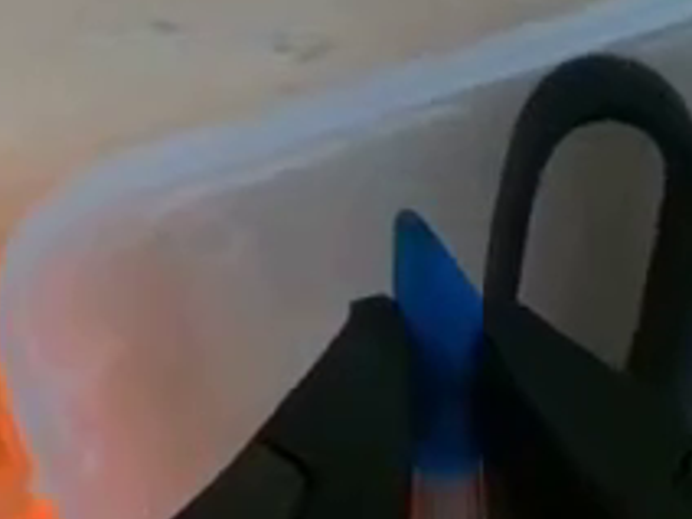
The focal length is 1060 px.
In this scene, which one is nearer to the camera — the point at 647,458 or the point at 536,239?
the point at 647,458

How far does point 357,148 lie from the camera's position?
0.478ft

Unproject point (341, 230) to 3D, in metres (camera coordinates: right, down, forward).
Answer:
(-0.001, -0.004, 0.149)

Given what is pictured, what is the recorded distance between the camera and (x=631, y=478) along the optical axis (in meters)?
0.070

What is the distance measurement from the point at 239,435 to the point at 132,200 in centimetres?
3.8

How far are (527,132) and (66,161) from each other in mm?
66

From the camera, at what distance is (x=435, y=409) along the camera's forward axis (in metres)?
0.100

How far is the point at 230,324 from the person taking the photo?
6.07 inches

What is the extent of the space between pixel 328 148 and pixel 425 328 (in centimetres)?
5.0

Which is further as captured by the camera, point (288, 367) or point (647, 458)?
point (288, 367)

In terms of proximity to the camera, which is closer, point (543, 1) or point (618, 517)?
point (618, 517)

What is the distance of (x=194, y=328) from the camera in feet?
0.507

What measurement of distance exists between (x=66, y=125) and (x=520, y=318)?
7.8cm

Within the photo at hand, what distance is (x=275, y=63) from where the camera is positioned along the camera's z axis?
0.475 feet

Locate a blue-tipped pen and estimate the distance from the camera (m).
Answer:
[432, 311], 0.104 m

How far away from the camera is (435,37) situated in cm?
14.1

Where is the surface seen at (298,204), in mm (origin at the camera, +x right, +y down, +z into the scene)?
(-7, -8, 149)

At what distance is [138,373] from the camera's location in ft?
0.510
